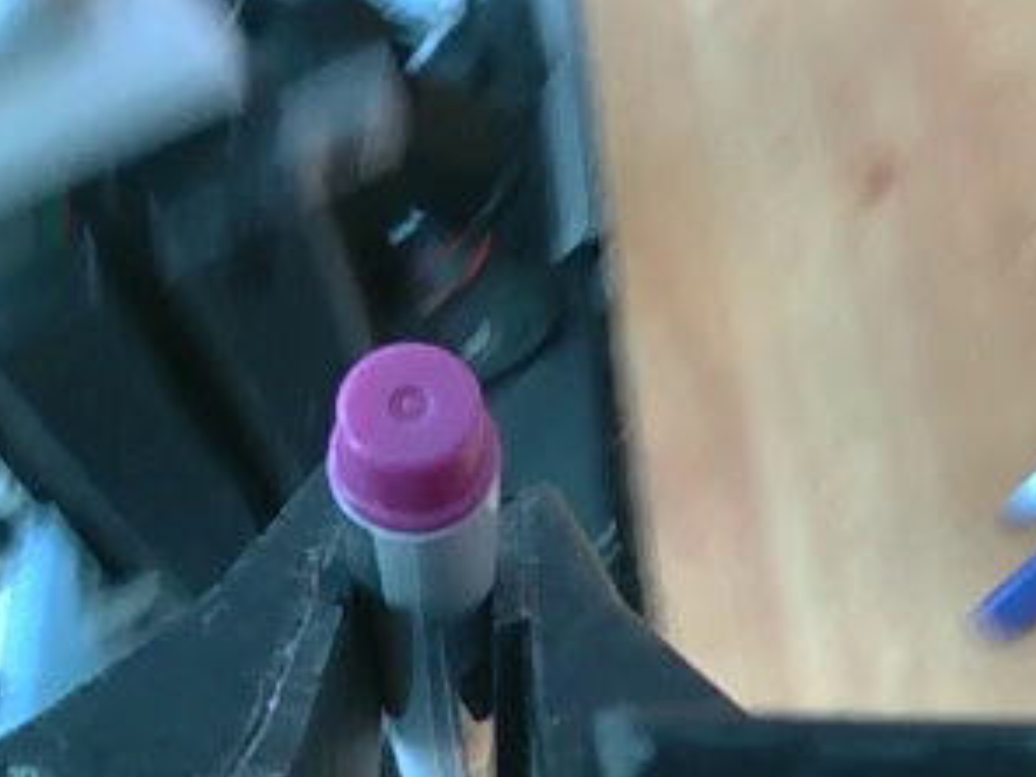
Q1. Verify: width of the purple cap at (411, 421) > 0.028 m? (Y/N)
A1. N.

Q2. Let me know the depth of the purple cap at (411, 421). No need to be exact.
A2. 0.10 m.

